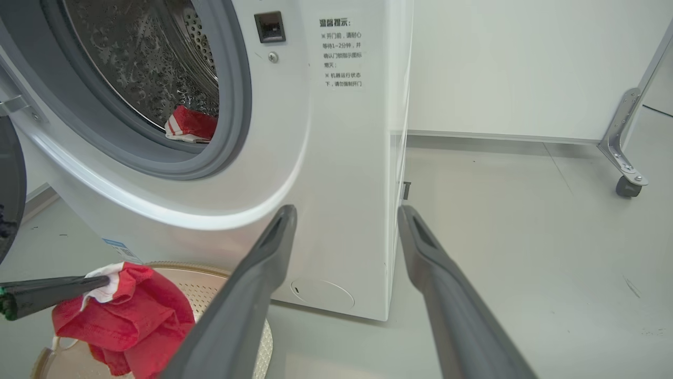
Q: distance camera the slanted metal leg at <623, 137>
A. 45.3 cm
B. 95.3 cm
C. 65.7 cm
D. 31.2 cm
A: C.
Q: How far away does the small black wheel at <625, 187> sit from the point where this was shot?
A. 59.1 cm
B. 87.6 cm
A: A.
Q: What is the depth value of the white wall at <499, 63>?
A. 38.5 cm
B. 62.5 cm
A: B.
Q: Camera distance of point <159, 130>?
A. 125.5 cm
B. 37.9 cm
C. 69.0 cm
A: B.
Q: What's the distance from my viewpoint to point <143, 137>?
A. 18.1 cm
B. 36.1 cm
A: B.
